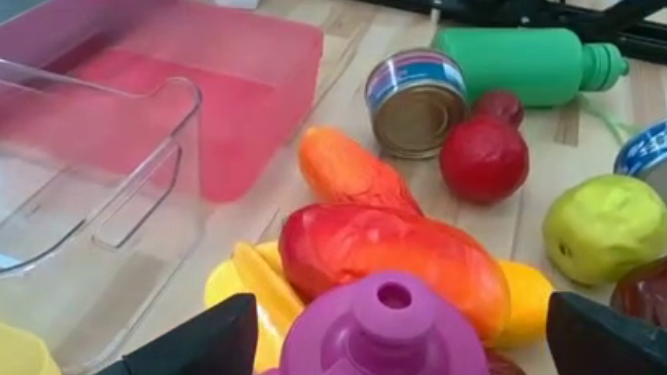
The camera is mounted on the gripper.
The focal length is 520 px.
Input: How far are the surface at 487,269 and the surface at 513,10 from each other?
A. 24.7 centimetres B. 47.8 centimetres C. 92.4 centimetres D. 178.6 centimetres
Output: B
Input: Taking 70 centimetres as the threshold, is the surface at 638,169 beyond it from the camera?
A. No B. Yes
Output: A
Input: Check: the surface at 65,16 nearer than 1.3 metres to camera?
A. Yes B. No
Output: A
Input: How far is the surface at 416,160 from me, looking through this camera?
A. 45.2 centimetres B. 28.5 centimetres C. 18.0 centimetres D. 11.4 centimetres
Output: A
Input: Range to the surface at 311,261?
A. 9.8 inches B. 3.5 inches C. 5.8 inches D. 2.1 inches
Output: A
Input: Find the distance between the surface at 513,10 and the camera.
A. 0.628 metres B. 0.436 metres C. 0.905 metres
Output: A
